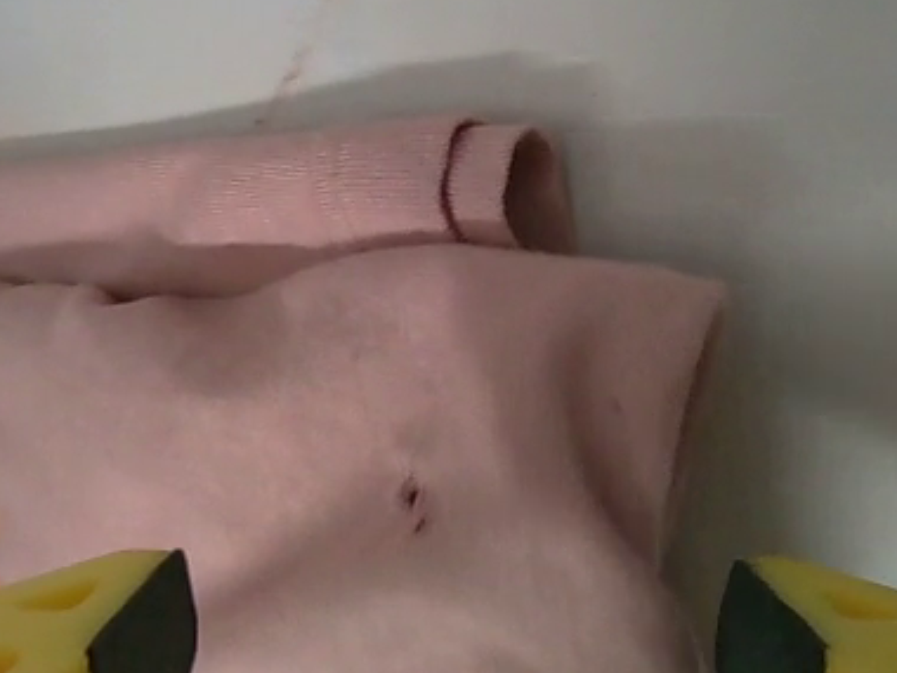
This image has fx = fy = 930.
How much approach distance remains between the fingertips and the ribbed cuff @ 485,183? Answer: 0.045 metres
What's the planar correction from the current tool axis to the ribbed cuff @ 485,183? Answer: right by 0.004 metres, then up by 0.027 metres
